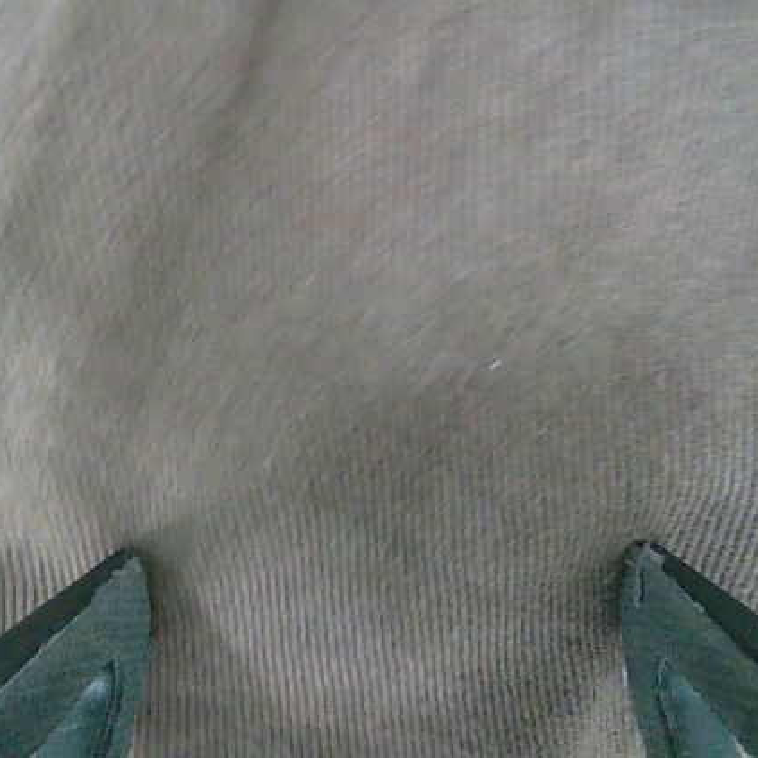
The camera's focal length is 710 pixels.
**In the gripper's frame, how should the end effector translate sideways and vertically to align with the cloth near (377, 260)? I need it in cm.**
0.1 cm left; 4.1 cm up

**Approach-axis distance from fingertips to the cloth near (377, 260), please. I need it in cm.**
1.5 cm

